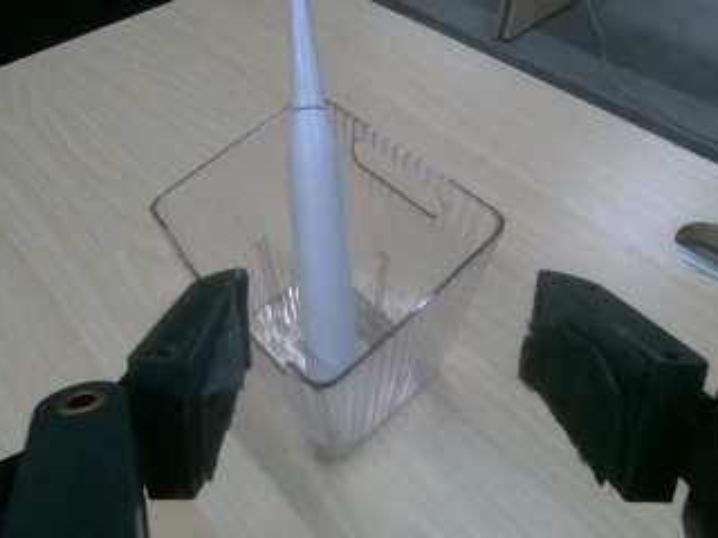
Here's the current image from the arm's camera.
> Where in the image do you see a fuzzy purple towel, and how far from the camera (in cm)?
I don't see the fuzzy purple towel anywhere in the frame.
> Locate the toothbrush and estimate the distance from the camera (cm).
[319, 225], 21 cm
